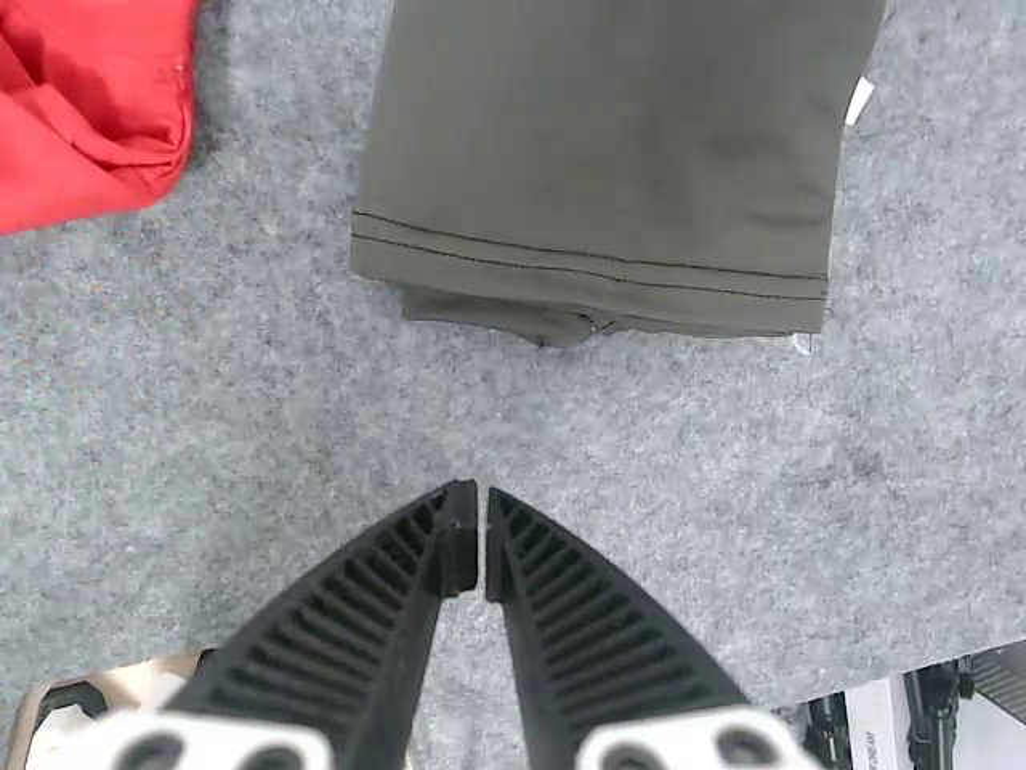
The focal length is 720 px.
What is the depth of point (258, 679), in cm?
8.3
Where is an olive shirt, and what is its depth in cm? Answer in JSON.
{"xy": [624, 161], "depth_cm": 23.5}
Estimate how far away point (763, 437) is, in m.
0.29
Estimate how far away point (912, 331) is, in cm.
28.9
